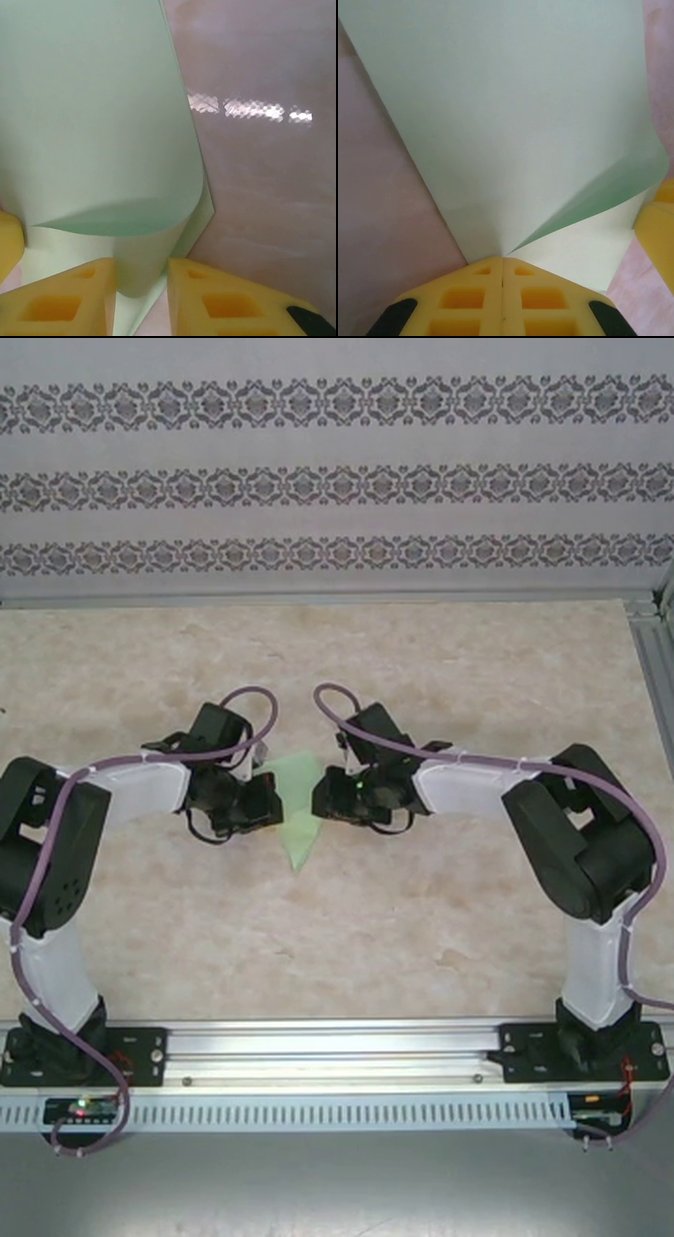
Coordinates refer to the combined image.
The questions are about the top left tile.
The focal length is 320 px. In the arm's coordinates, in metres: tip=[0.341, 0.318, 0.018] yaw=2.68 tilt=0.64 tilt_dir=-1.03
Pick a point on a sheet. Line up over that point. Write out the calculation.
Sheet: pixel (75, 100)
Spot straight below the gripper: (155, 262)
Error right in the picture ≈ -0.029 m
Error up in the picture ≈ 0.051 m
Picture right, in the arm's axes = (cos(yaw), sin(yaw)) = (cos(2.68), sin(2.68)) = (-0.895, 0.445)
Picture up, in the arm's axes = (-sin(yaw), cos(yaw)) = (-0.445, -0.895)
Move = error right · picture right + error up · picture up = -0.029 · (-0.895, 0.445) + 0.051 · (-0.445, -0.895) = (0.003, -0.059) m
Target = tip + move = (0.341, 0.318) + (0.003, -0.059) = (0.344, 0.259) m
Distance to move = √(0.003² + (-0.059)²) = 0.059 m
Lined up to begin with (within 0.02 m)? 0.059 ≥ 0.02, so no
